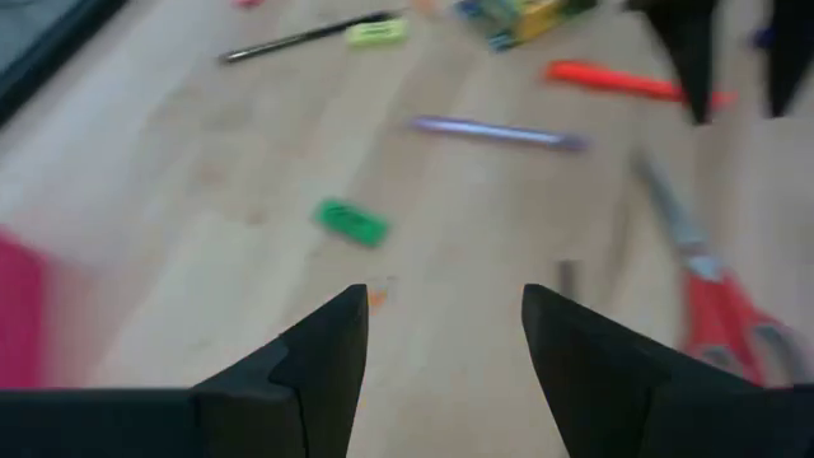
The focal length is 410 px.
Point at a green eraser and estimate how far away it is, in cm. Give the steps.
Location: (352, 223)
Edge pixels: (318, 209), (386, 237)
Apparent span = √((386 - 318)² + (237 - 209)²) = 74 px
Actual span ≈ 5.3 cm
Distance from the camera = focal length × actual span / apparent span = 410 × 5.3 / 74 = 29.4 cm
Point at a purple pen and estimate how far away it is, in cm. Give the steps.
Location: (495, 131)
Edge pixels: (411, 121), (585, 144)
Apparent span = √((585 - 411)² + (144 - 121)²) = 176 px
Actual span ≈ 13.4 cm
Distance from the camera = focal length × actual span / apparent span = 410 × 13.4 / 176 = 31.2 cm
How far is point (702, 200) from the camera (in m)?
0.29
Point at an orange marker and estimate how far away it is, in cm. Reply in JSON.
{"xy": [625, 83], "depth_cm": 32.5}
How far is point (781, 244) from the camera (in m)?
0.27
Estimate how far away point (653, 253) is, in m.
0.27
